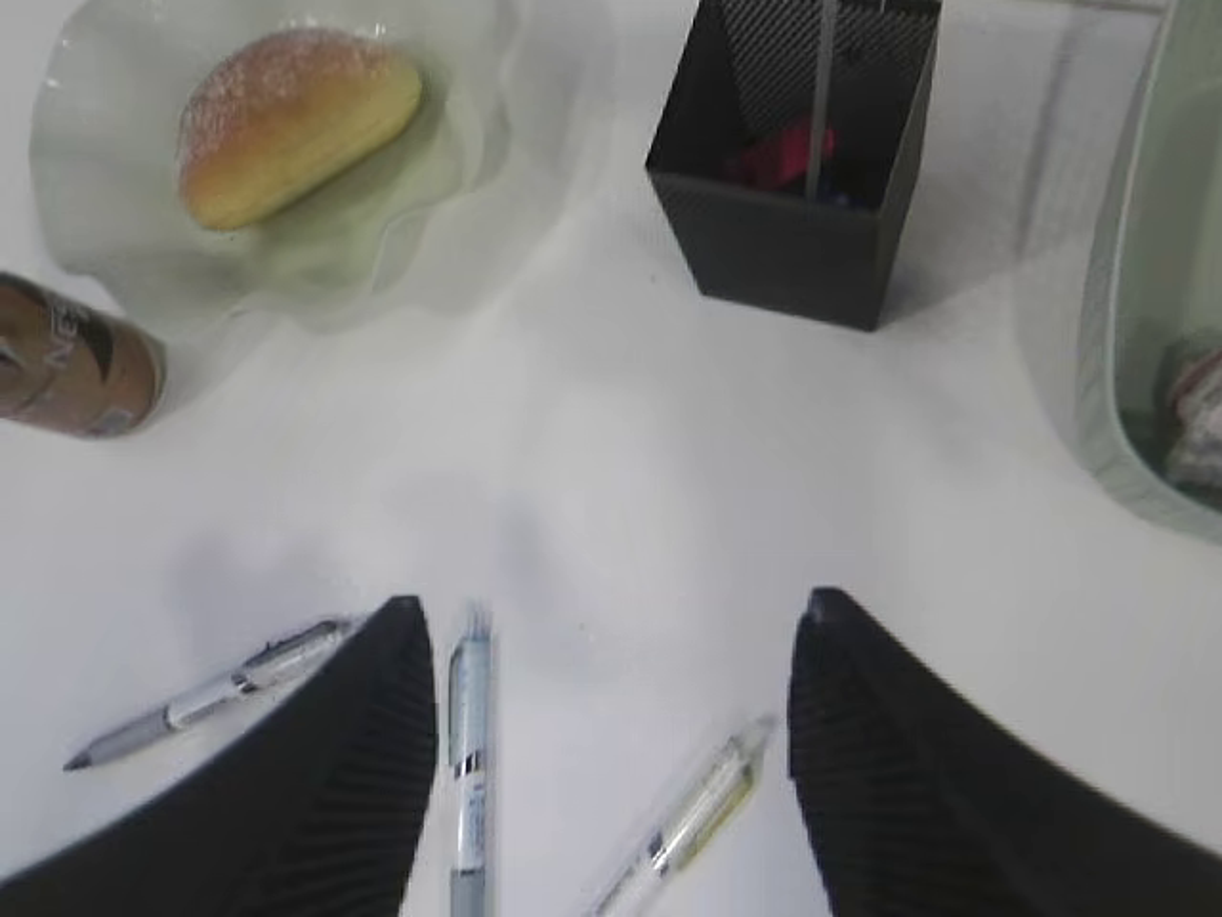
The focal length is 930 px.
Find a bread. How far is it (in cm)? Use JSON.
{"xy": [308, 100], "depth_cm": 38.5}
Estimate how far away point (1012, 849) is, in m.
0.07
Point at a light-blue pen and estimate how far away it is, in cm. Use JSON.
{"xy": [472, 654], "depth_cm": 36.2}
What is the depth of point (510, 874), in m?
0.35
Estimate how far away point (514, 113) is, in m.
0.43
